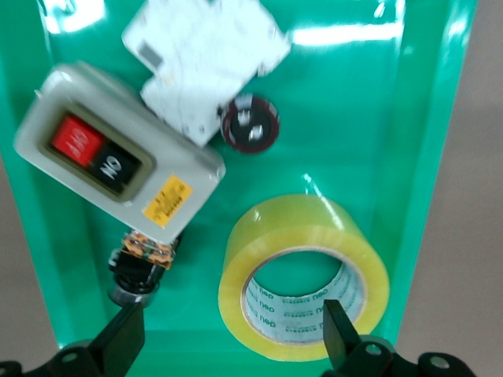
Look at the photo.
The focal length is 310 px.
Question: Is the target, the grey switch box at column 117, row 155, left or right of where the fingers are?
A) left
B) right
Answer: A

